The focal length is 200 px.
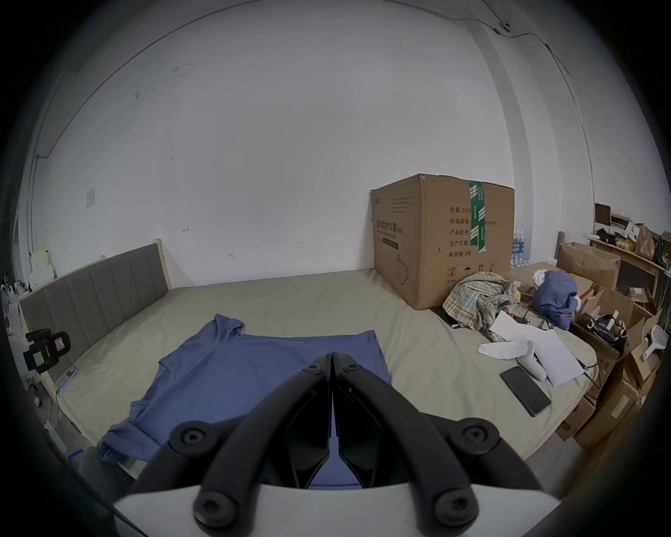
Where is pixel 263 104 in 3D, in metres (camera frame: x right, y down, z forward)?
(-0.459, -1.046, 0.920)

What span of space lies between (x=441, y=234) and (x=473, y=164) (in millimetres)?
1089

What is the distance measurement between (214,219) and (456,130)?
1.816 m

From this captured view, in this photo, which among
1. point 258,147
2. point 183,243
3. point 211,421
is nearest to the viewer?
point 211,421

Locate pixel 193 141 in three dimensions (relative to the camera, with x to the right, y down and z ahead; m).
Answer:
(-0.958, -0.864, 0.929)

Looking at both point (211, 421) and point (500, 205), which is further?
point (500, 205)

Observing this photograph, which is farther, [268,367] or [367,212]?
[367,212]

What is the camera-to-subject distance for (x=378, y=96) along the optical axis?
956 mm

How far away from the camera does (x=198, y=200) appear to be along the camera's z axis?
1055 millimetres

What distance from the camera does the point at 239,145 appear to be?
0.992 metres

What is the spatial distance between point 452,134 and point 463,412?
160.3 centimetres

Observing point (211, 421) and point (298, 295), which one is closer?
point (211, 421)

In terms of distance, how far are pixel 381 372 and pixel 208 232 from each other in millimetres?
1268

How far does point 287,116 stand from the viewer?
0.968 m

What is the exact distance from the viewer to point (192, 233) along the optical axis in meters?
1.108

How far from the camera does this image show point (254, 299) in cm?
90.6

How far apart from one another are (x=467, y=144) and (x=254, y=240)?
1.690m

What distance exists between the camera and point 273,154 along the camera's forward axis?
103.4 cm

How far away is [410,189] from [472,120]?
1.243 metres

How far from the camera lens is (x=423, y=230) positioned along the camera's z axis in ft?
2.062

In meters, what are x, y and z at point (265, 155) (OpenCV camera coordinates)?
(-0.426, -0.691, 1.031)

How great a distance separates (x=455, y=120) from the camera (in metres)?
1.025

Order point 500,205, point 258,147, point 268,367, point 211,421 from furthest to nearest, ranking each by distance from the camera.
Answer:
point 258,147 → point 500,205 → point 268,367 → point 211,421
